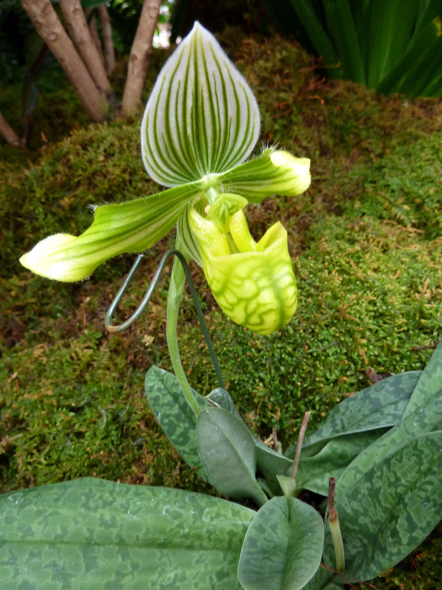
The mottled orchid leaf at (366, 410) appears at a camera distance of nineteen centimetres.
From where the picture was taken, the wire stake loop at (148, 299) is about fifteen centimetres away.
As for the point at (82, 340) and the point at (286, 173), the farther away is the point at (82, 340).
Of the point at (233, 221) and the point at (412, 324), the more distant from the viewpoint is the point at (412, 324).
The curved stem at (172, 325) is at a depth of sixteen centimetres.
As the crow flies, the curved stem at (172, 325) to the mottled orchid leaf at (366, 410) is nine centimetres.
